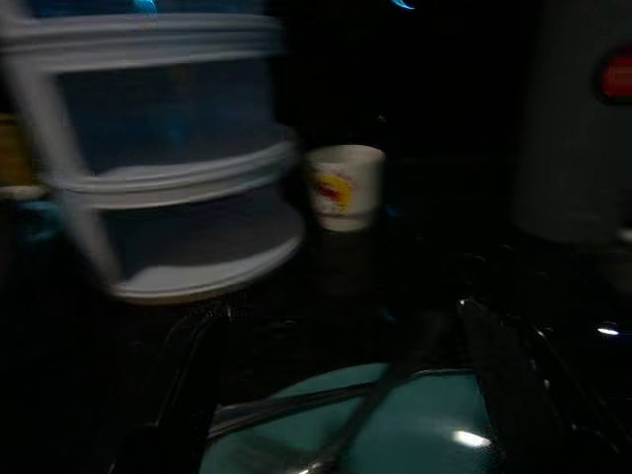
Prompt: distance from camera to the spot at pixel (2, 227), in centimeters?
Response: The spot at pixel (2, 227) is at a depth of 25.9 cm.

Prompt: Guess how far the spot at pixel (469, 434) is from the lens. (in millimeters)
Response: The spot at pixel (469, 434) lies at roughly 205 mm from the camera.

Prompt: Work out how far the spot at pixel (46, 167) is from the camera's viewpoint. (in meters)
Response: Relative to the camera, the spot at pixel (46, 167) sits at a depth of 0.322 m.

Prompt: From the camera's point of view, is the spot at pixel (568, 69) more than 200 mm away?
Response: yes

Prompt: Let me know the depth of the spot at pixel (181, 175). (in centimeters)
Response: Measured from the camera, the spot at pixel (181, 175) is 30.9 cm away.

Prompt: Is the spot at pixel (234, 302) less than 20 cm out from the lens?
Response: no

